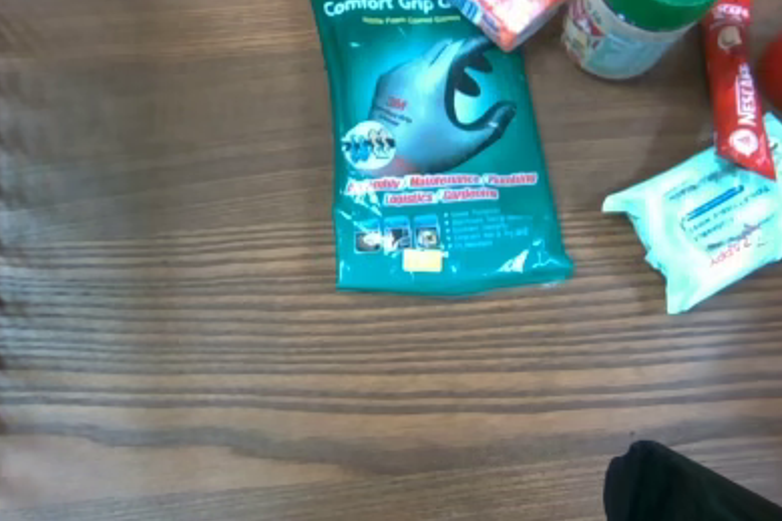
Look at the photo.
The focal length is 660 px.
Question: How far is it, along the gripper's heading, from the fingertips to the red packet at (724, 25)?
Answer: Approximately 35.8 centimetres.

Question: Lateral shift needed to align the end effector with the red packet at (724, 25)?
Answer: Right by 26.3 centimetres.

